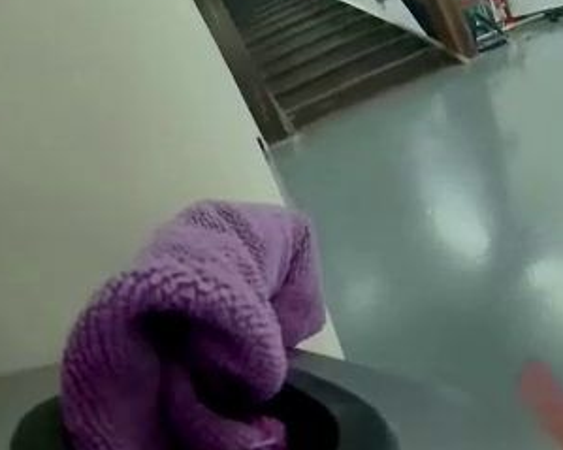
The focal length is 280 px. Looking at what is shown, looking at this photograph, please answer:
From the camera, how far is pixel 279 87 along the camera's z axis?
1966 millimetres

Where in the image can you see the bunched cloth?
[183, 351]

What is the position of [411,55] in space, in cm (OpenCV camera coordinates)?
(88.9, -107.0, 166.6)

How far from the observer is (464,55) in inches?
60.05

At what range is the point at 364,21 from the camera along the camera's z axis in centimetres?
209.0

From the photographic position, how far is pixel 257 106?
5.078ft

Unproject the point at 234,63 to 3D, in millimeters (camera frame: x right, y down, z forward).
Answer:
(-235, -909, 1439)

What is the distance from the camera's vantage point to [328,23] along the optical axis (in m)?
2.238

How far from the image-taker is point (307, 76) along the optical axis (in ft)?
6.285

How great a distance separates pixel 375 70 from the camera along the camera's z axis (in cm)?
168.4

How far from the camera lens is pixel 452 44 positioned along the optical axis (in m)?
1.526
